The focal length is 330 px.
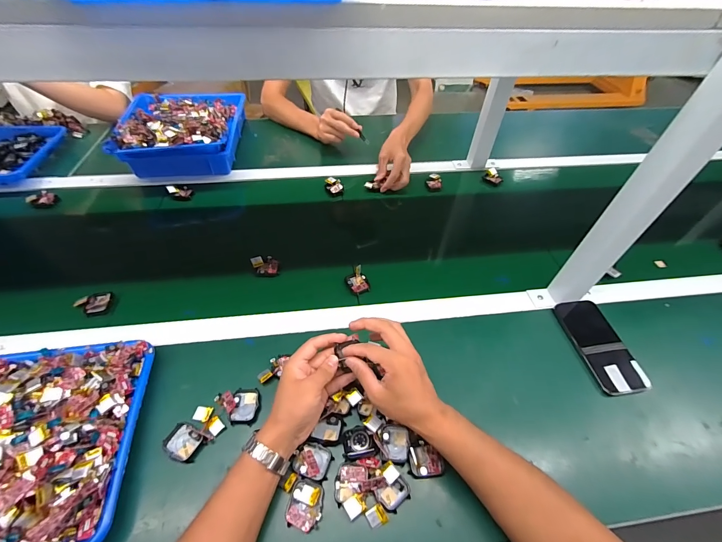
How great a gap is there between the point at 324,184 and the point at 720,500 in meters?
0.807

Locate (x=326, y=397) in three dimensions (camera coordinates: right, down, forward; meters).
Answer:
(-0.046, 0.170, 0.444)

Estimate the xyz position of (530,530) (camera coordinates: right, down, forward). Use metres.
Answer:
(0.172, 0.263, 0.334)

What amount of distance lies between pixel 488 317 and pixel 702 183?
1.040 metres

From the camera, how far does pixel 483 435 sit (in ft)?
1.228

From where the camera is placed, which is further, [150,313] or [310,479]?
[150,313]

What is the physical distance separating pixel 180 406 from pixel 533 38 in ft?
1.905

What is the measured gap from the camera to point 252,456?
36.2cm

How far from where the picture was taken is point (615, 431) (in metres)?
0.440

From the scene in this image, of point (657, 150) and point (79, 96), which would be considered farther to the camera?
point (79, 96)

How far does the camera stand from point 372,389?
1.280ft

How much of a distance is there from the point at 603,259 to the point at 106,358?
735 millimetres

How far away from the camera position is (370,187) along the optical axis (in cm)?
77.5

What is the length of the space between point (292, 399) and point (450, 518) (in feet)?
0.761

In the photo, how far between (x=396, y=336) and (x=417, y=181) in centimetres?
49.5

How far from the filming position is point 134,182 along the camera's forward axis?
77.5 cm

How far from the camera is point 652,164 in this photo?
0.399m

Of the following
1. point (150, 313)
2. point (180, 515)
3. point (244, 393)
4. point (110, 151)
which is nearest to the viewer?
point (180, 515)

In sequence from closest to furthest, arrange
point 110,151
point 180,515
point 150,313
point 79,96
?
1. point 180,515
2. point 150,313
3. point 110,151
4. point 79,96

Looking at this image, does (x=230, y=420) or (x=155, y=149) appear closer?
(x=230, y=420)

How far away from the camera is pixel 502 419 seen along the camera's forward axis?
1.524 feet

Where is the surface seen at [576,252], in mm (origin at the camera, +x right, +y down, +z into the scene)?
(342, -29, 523)

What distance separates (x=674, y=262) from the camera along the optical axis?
0.723 m
